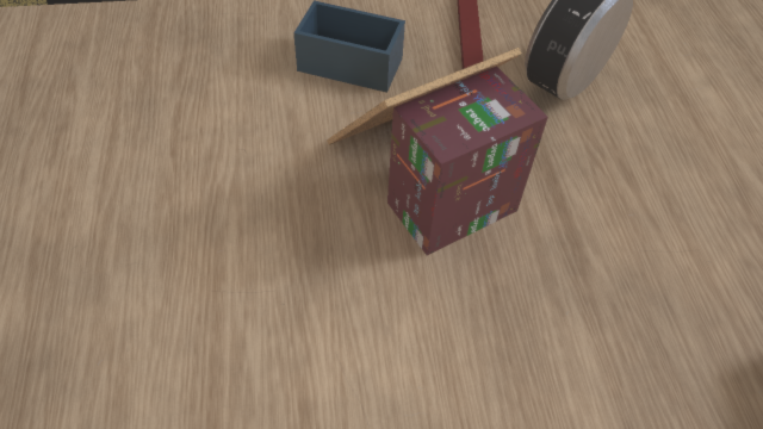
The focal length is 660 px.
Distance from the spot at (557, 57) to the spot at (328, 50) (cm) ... 15.9
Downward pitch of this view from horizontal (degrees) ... 53
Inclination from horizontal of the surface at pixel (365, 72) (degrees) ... 90
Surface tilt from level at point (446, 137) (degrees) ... 0
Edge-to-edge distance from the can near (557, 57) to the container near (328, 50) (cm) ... 9.1
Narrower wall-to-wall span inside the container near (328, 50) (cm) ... 3.4
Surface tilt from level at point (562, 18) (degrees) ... 45
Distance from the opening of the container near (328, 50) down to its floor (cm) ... 3.2
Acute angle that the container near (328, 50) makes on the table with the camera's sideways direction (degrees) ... 17
